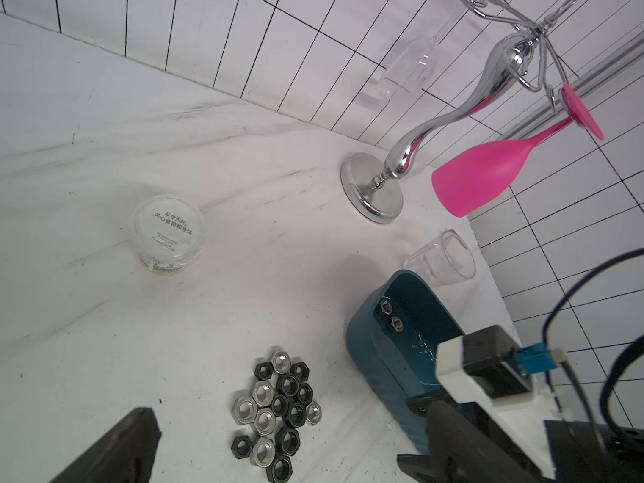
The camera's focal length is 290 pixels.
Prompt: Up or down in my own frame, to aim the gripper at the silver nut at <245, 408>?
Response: down

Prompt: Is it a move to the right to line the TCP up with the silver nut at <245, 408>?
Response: no

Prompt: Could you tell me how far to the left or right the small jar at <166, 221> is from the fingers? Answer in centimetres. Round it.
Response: left by 12 centimetres

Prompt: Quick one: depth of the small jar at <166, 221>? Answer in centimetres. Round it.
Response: 28 centimetres

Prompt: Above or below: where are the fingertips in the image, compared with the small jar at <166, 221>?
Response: below

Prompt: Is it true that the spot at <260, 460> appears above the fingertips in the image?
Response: no

